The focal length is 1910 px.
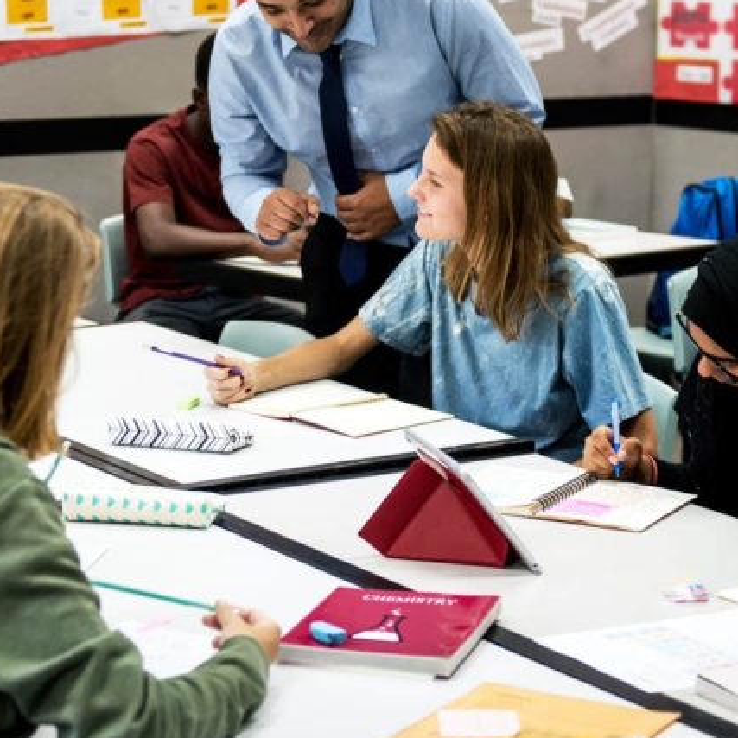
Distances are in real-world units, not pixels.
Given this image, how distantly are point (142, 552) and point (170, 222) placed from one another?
2414 mm

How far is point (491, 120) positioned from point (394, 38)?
2.27 feet

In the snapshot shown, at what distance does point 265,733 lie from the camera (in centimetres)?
188

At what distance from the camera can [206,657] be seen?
205cm

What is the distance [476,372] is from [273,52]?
955 millimetres

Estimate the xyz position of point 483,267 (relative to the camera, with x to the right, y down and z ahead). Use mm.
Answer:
(188, -168, 3145)

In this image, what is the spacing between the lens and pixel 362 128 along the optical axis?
384 centimetres

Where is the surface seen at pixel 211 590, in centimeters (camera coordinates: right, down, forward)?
(-19, 26, 232)

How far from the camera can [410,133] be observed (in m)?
3.84

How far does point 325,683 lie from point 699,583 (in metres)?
0.56

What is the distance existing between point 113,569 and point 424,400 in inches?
48.9

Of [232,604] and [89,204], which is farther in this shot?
[89,204]

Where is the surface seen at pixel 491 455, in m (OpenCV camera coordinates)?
(0.19, 0.13, 3.00)

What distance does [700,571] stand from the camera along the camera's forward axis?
2.39 meters

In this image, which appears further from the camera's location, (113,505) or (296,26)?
(296,26)

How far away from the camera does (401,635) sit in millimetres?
2087

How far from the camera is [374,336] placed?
11.2 feet

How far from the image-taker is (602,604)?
2269mm

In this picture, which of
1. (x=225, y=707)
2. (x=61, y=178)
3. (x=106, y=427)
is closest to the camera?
(x=225, y=707)

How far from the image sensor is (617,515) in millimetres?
2605

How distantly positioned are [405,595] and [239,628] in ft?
0.78

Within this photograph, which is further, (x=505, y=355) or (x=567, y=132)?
(x=567, y=132)

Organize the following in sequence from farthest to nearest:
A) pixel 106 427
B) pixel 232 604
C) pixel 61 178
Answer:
pixel 61 178 → pixel 106 427 → pixel 232 604
